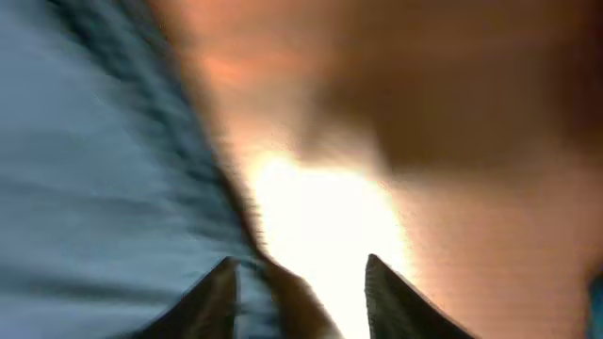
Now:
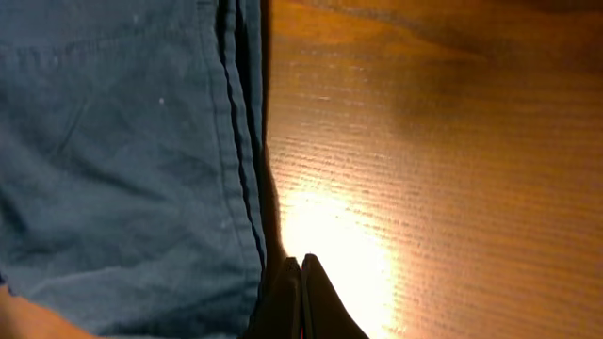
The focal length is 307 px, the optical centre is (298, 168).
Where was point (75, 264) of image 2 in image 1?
out of view
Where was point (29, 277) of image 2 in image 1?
out of view
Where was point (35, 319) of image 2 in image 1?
out of view
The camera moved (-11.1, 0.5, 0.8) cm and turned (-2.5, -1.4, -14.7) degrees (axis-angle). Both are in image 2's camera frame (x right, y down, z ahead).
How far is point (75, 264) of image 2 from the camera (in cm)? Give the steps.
Same point in image 1: out of view, so can't triangulate
Depth ≈ 25.4 cm
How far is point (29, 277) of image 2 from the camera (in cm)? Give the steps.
Same point in image 1: out of view, so can't triangulate
Depth ≈ 27.6 cm
